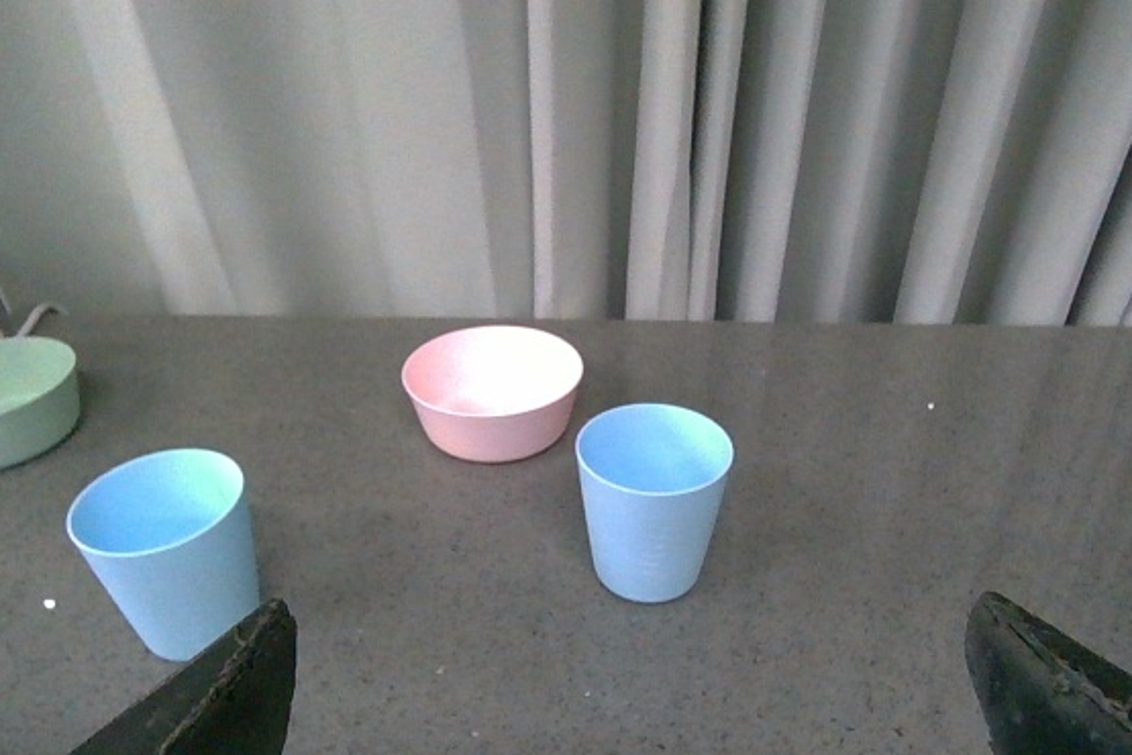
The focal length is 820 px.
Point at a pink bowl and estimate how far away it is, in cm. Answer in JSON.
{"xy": [490, 390], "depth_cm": 59.3}
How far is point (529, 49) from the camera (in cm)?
57.6
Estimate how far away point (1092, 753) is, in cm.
7.9
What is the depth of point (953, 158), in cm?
62.3
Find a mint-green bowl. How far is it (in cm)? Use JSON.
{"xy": [5, 425], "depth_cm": 51.4}
